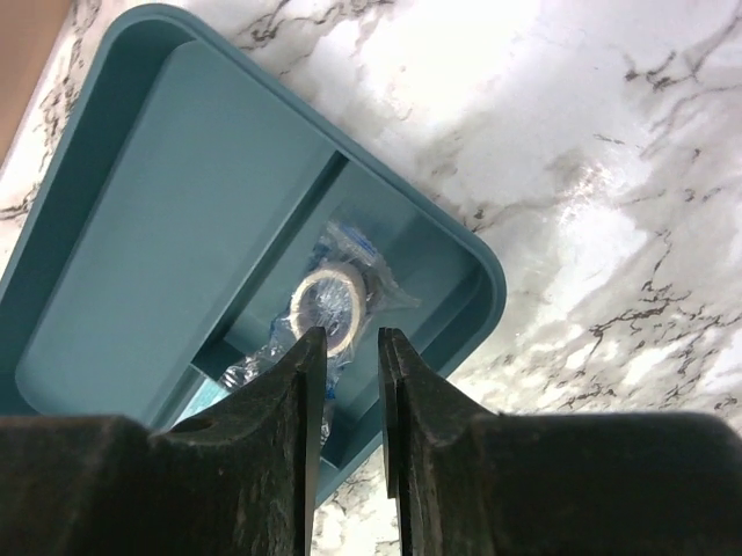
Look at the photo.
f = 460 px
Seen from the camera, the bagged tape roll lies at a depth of 6 inches.
